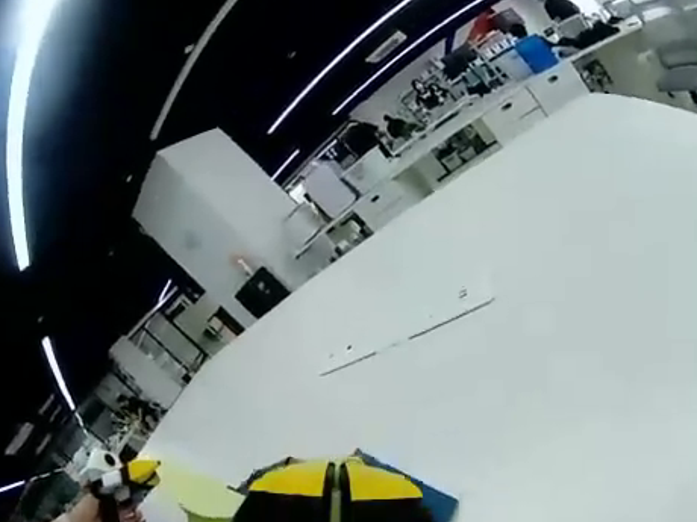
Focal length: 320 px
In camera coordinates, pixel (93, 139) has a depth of 1.9 m.
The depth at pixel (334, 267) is 1.1 m.
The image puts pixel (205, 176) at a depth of 2.8 m.
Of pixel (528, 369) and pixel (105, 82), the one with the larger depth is pixel (105, 82).
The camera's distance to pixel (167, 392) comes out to 4.8 m.
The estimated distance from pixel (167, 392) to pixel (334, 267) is 5.5 m.
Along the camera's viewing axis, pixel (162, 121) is 2.5 m out.
